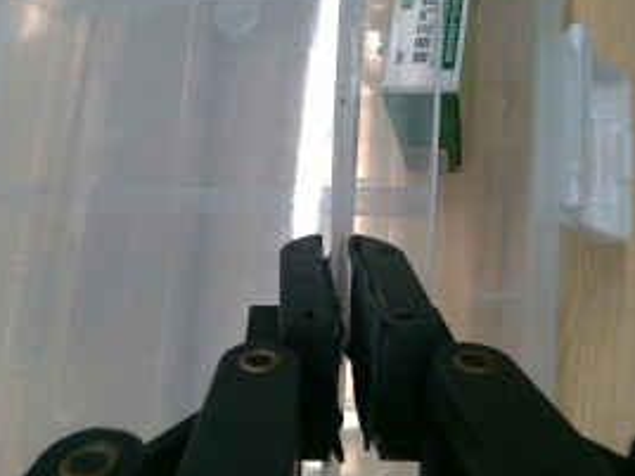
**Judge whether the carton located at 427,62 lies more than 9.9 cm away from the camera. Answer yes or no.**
Yes

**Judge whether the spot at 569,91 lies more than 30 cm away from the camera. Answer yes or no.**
No

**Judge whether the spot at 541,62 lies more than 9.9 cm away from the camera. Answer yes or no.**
Yes

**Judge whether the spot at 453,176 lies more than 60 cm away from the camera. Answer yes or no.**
No

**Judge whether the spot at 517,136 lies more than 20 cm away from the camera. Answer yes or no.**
Yes

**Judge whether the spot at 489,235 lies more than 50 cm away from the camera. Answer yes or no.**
No

